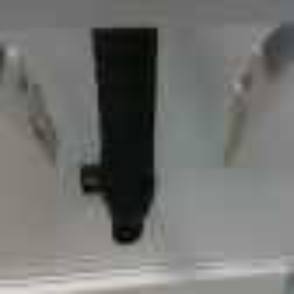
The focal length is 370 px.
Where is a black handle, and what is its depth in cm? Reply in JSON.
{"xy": [127, 131], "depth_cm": 19.7}
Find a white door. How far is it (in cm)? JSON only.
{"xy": [201, 236], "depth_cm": 34.3}
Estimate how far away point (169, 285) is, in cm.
35.8
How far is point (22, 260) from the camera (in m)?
0.330
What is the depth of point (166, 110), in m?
0.283
